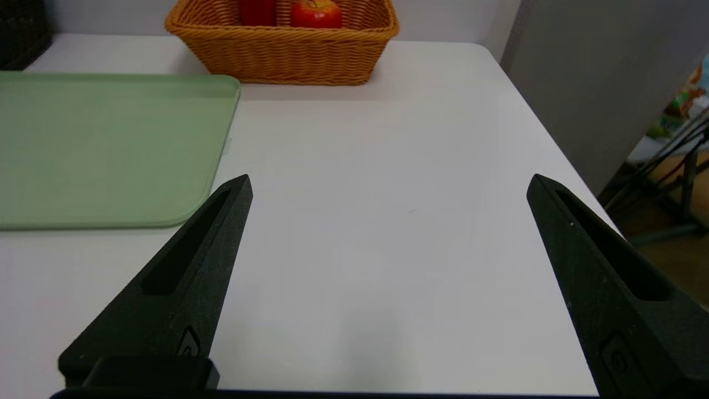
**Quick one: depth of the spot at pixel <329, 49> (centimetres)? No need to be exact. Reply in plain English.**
Maybe 45 cm.

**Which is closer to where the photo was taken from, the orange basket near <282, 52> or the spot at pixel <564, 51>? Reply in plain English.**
The orange basket near <282, 52> is in front.

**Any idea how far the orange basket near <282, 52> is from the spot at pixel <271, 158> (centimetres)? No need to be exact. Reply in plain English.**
It comes to 16 cm.

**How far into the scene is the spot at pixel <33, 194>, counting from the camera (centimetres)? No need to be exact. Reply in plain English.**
Approximately 34 cm.

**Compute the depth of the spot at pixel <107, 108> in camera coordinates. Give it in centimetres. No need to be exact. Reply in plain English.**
44 cm from the camera.

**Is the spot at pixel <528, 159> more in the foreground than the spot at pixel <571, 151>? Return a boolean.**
True

